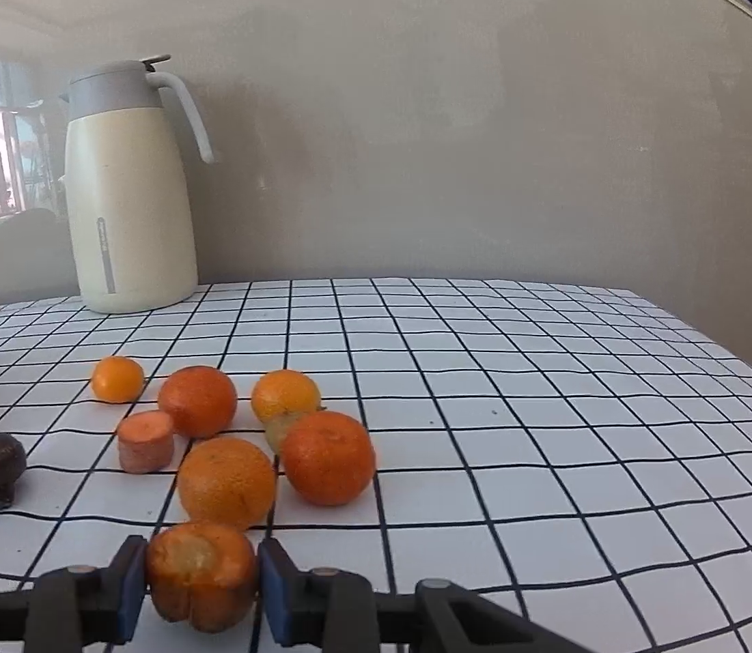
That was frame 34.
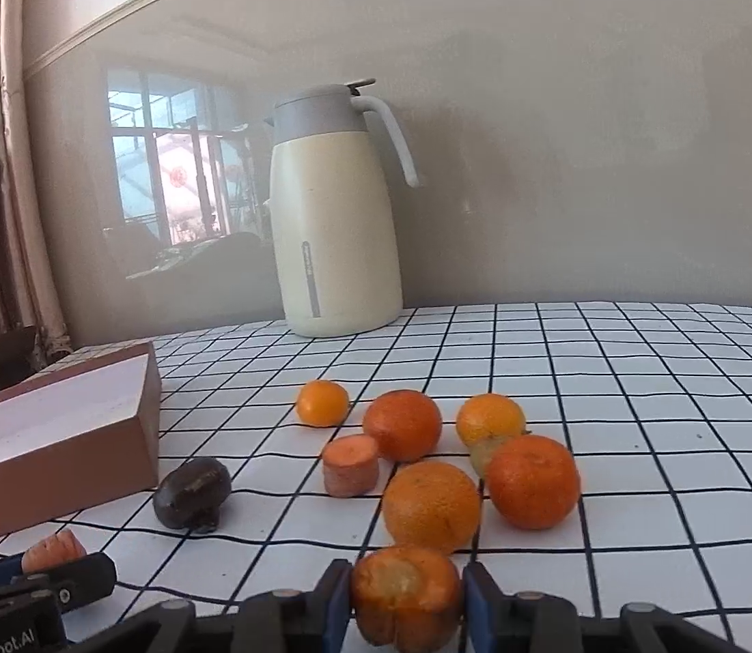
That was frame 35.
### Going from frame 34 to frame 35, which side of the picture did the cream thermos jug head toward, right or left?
Right

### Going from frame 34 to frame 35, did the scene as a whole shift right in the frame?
Yes

